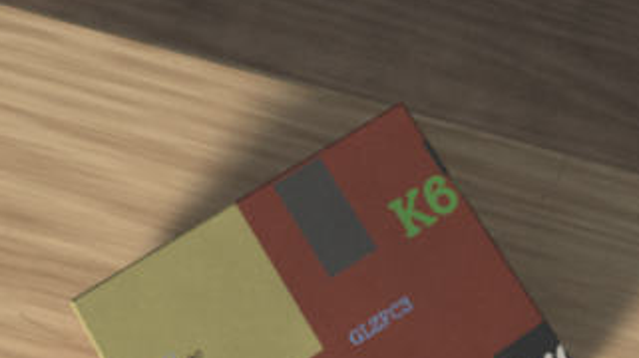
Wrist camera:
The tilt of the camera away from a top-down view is 10°.
